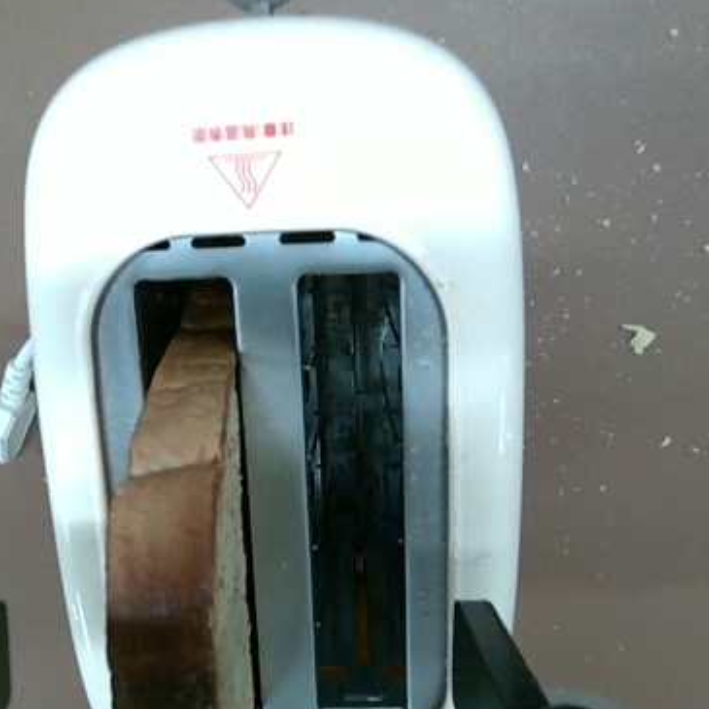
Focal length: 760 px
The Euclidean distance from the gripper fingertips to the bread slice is 4 centimeters.
